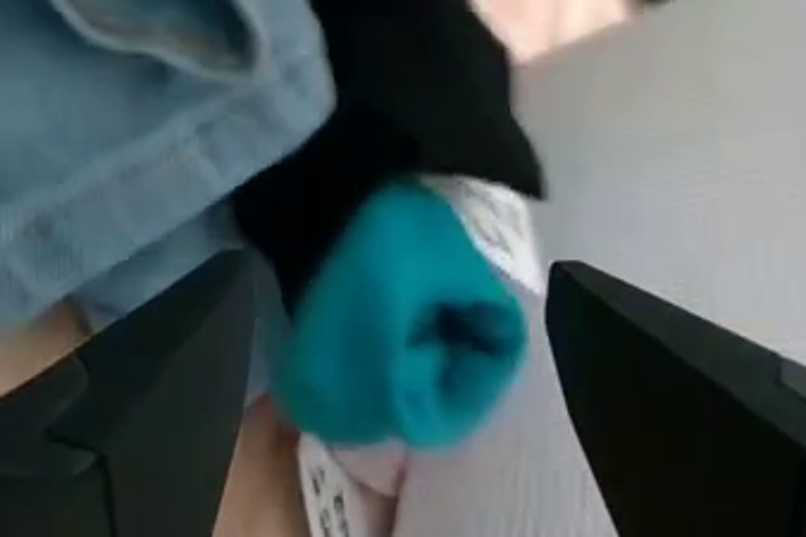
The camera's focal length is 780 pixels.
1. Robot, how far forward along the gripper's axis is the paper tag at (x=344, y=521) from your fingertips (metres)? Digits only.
0.06
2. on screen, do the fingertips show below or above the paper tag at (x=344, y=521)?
above
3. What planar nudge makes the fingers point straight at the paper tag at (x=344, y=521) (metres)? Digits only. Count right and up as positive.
0.00, -0.10
